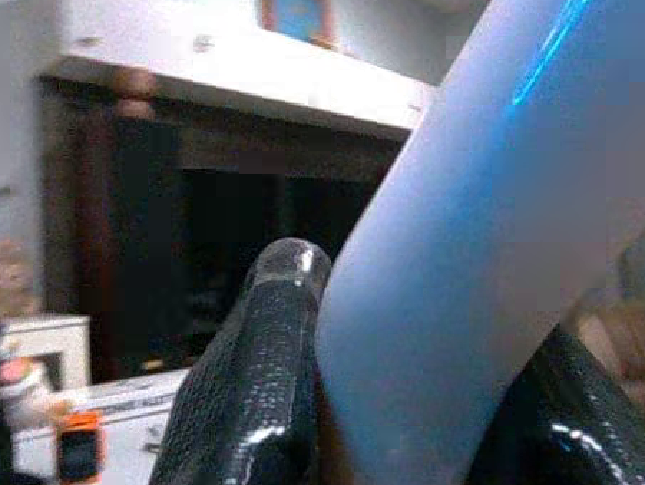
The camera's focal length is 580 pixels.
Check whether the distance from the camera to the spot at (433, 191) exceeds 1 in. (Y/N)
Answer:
Y
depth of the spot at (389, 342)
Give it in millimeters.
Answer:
61 mm
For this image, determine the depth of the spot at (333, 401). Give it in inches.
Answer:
2.6 in
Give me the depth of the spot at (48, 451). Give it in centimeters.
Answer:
96.2 cm
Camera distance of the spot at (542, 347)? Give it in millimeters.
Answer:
63 mm
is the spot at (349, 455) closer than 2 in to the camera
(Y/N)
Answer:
N
